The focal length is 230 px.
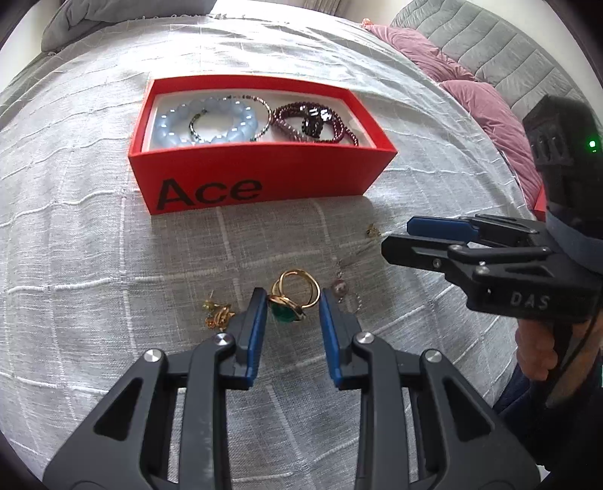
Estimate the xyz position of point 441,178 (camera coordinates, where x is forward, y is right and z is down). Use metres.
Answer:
(0.265, 0.207, -0.082)

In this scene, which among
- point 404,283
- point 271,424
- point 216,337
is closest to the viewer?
point 216,337

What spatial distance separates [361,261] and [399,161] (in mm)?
152

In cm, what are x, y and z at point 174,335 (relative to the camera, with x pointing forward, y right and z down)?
(11.2, -6.7, 5.6)

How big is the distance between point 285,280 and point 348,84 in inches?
12.65

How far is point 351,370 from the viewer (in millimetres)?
67

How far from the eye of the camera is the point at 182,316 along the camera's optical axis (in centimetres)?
11.9

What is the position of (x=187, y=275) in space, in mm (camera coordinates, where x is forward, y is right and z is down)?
(129, -63, 23)

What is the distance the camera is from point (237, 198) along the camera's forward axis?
15.5cm

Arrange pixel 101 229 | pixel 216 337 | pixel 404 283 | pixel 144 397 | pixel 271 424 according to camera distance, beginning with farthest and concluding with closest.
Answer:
pixel 404 283, pixel 101 229, pixel 271 424, pixel 216 337, pixel 144 397

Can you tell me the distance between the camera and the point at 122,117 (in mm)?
170

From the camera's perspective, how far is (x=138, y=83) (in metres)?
0.20

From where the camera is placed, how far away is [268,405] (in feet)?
0.35

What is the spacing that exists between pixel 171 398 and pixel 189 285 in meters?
0.08

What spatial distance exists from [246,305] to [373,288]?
92 mm

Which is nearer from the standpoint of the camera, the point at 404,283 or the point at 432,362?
the point at 432,362

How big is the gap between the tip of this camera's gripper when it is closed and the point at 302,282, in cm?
1.9

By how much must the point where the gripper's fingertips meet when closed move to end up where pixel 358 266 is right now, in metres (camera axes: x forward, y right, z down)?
(0.035, 0.050, -0.013)

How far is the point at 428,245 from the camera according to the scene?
0.11 m

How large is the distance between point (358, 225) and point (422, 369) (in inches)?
5.23

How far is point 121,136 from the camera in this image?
16.0cm

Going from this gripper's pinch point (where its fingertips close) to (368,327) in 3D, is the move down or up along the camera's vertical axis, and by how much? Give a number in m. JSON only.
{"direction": "down", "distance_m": 0.028}

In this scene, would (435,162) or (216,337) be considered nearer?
(216,337)

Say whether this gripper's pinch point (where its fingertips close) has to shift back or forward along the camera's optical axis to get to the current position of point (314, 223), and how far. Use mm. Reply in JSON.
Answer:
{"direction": "forward", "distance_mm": 38}

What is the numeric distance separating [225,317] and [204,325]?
0.01 m

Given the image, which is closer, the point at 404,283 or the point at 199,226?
the point at 199,226

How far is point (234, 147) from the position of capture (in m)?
0.11
